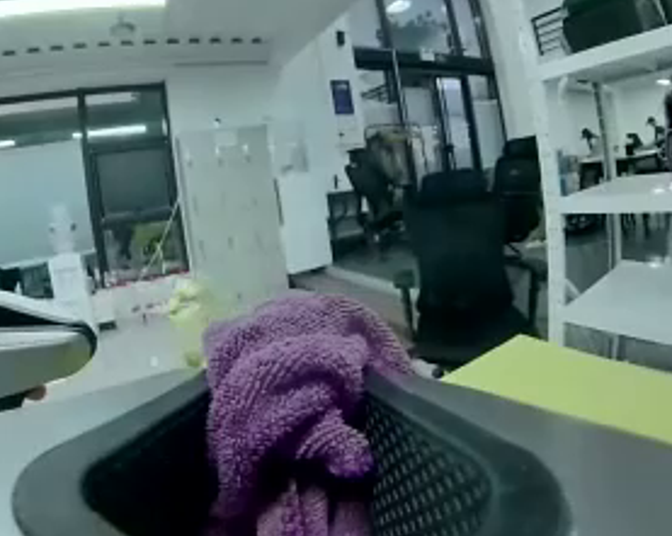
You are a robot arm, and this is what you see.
Query: I want to know how far the spot at pixel (200,115) is from the camera.
Result: 11.8 feet
Query: Am I right that the spot at pixel (268,221) is closer to the camera than the spot at pixel (316,95), or not?
Result: Yep
Query: Estimate the distance from the camera to the spot at pixel (379,168).
Result: 12.8 feet
